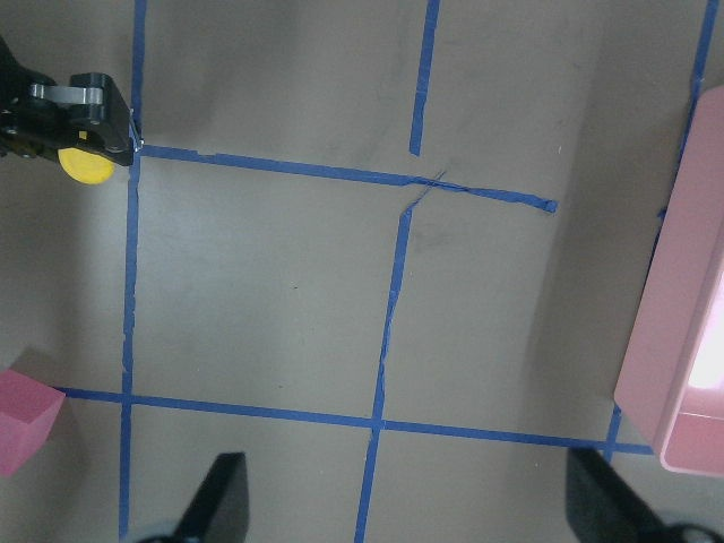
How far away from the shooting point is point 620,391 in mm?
495

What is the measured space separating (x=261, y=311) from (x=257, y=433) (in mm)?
124

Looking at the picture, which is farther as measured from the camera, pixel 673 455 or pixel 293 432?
pixel 293 432

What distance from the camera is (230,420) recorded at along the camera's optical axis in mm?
509

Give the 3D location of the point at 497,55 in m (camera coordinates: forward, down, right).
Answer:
(0.445, -0.185, 0.114)

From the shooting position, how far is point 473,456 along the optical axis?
52.2 centimetres

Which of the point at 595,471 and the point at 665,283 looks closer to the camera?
the point at 595,471

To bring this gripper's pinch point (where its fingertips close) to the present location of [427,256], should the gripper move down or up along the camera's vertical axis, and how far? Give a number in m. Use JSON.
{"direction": "up", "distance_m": 0.074}

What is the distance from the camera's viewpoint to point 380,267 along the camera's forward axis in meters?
0.481

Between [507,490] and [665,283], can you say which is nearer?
[665,283]

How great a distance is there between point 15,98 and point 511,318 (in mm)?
418

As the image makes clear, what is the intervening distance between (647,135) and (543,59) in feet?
0.378

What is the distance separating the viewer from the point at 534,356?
0.501 meters

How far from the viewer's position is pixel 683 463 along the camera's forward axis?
1.400 feet

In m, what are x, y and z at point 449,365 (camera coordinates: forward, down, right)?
(0.502, 0.088, 0.082)

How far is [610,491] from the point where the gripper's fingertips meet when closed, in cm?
6.0

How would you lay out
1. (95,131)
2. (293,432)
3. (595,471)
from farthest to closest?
(293,432) → (95,131) → (595,471)

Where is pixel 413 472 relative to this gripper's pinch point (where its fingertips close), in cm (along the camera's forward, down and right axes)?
(36.4, 14.0, 3.8)

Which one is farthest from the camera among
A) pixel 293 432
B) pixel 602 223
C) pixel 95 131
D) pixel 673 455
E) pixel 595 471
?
pixel 293 432

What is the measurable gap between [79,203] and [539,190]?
40.9 cm

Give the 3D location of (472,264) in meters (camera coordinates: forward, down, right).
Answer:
(0.482, -0.009, 0.100)

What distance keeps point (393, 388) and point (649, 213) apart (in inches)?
11.26

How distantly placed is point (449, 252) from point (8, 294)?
16.02 inches

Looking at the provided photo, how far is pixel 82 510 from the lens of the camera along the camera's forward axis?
52.6cm

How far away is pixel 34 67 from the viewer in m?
0.440

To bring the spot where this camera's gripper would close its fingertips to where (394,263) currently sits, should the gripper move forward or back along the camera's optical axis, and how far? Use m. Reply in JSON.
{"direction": "forward", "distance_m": 0.320}

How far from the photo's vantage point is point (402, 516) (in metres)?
0.534
